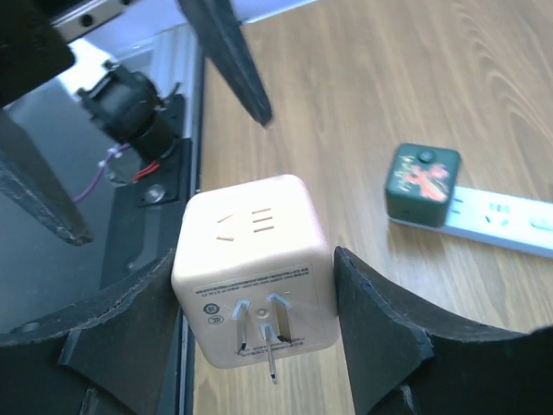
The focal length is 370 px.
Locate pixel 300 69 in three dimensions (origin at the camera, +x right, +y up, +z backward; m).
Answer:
(0.036, 0.205, -0.544)

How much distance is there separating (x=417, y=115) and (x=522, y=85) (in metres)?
0.118

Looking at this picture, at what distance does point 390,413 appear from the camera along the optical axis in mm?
81

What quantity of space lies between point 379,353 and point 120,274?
18.15 inches

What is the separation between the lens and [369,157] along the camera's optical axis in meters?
0.443

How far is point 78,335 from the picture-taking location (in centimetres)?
6.8

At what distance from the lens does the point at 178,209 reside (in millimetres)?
496

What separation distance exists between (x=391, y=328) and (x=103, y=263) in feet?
1.638

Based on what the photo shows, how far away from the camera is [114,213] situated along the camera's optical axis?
1.747 ft

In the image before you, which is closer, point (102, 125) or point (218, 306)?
point (218, 306)

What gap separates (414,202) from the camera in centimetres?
31.8

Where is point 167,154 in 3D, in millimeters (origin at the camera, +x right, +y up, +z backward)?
(-160, 77, -533)

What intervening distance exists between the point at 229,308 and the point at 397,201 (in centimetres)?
24.0

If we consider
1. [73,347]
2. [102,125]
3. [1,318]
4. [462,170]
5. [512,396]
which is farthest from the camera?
[1,318]

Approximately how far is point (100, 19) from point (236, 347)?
153 mm

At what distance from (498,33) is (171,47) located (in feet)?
1.735

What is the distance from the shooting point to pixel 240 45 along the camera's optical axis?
0.132 metres

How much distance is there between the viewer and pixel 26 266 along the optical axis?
54.4cm

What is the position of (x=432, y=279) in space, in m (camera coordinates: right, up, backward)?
(0.154, -0.071, -0.360)

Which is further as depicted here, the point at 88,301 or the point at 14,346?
the point at 88,301

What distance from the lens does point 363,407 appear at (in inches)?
4.08

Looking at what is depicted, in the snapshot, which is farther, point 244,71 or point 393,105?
point 393,105

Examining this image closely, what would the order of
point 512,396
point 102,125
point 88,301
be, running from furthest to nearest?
point 102,125
point 88,301
point 512,396
